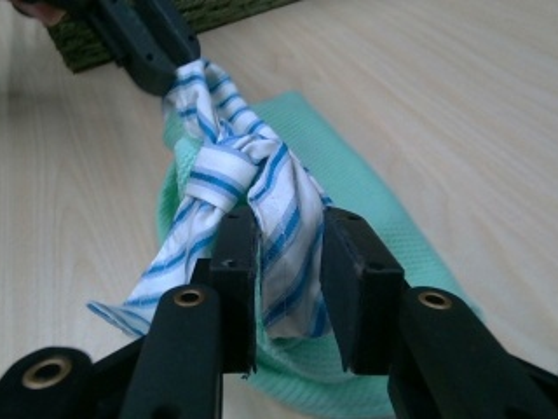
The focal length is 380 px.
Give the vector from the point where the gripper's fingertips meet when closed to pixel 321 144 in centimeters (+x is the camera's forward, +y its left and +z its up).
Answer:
(11.1, -2.4, 4.5)

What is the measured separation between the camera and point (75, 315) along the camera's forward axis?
174 millimetres

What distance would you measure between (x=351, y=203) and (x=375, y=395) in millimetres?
97

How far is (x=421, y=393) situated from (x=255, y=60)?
0.282 m

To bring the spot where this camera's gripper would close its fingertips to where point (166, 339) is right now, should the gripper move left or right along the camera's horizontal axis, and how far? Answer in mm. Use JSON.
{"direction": "left", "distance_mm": 18}

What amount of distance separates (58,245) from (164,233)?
6.2 cm

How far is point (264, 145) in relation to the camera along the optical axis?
11.0cm

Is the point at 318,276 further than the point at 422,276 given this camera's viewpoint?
No

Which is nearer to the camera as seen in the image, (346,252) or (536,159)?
(346,252)

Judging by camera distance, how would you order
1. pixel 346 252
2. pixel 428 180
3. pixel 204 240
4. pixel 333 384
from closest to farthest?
1. pixel 346 252
2. pixel 204 240
3. pixel 333 384
4. pixel 428 180

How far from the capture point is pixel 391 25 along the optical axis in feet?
1.038

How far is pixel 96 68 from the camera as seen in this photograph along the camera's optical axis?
319 millimetres

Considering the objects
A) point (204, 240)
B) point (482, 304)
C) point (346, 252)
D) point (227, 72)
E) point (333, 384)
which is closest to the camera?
point (346, 252)

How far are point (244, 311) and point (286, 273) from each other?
2.5 centimetres

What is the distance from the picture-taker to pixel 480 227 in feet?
0.621

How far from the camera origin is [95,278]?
186mm

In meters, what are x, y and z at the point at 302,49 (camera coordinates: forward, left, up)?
(0.304, -0.018, 0.127)

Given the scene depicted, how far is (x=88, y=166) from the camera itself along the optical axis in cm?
23.9

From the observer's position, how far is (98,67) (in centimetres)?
32.0

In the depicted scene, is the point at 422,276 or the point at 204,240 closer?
the point at 204,240

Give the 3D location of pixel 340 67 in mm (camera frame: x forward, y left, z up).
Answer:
(284, -45, 105)

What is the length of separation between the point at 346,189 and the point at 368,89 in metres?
0.098

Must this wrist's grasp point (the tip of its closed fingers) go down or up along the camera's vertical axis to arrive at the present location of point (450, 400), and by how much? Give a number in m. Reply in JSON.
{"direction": "down", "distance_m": 0.019}

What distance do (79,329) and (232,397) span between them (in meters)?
0.080

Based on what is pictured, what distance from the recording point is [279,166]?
0.104 m

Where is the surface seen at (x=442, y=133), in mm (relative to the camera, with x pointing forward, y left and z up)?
(232, -96, 45)

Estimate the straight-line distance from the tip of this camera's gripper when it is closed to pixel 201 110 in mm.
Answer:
56
